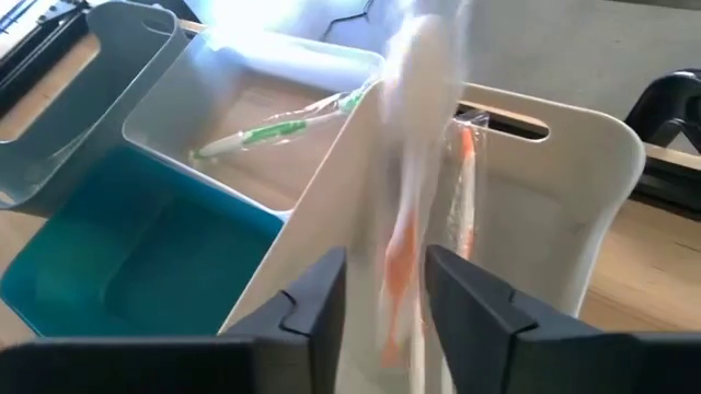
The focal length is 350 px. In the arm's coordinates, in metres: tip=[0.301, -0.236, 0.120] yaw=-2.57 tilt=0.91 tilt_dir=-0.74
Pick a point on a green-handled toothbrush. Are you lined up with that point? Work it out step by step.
Green-handled toothbrush: pixel (263, 134)
Where the gripper would land if it went straight down: (440, 324)
Error right in the image ≈ -0.123 m
Error up in the image ≈ 0.148 m
Image right, in the arm's axes = (cos(yaw), sin(yaw)) = (cos(-2.57), sin(-2.57)) = (-0.841, -0.541)
Image up, in the arm's axes = (-sin(yaw), cos(yaw)) = (0.541, -0.841)
Move = error right × image right + error up × image up = -0.123 × (-0.841, -0.541) + 0.148 × (0.541, -0.841) = (0.184, -0.058) m
New position = tip + move = (0.301, -0.236) + (0.184, -0.058) = (0.485, -0.294) m
Length of the move = √(0.184² + (-0.058)²) = 0.193 m
Lined up (within 0.02 m)? 0.193 ≥ 0.02, so no
